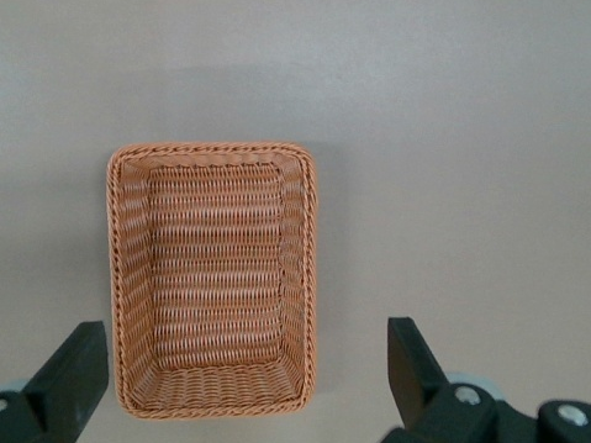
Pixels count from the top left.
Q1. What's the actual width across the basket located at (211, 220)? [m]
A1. 0.242 metres

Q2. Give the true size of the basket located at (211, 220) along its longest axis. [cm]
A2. 34.0 centimetres

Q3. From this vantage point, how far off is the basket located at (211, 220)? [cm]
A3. 62.3 centimetres

